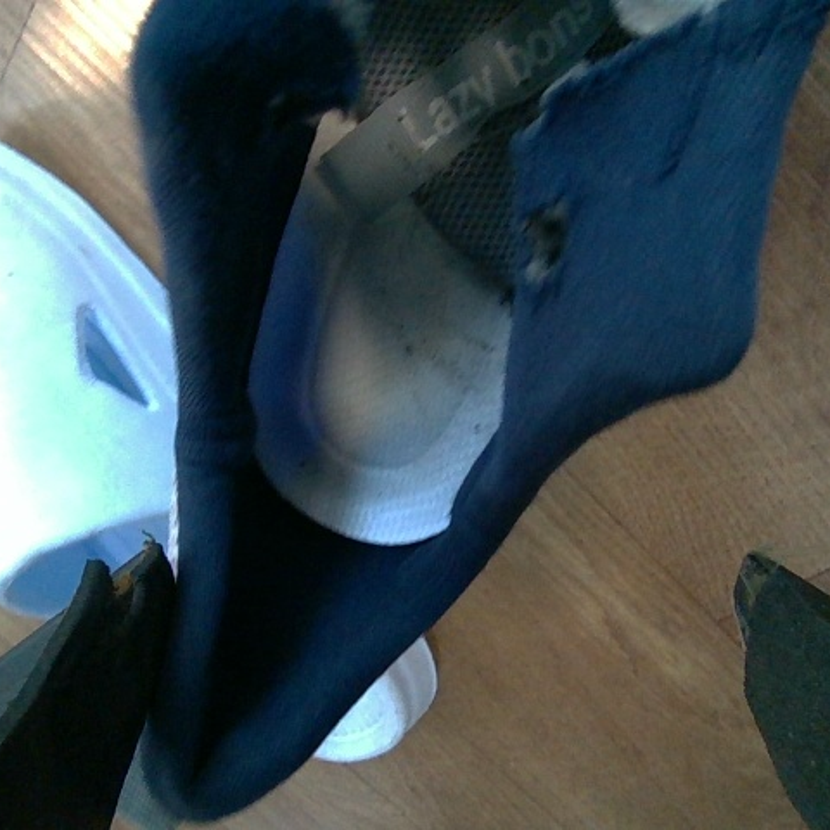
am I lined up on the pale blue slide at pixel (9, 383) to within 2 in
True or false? false
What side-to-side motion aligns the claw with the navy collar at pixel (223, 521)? 1.2 in left
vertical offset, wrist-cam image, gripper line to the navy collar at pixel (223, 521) 0.4 in up
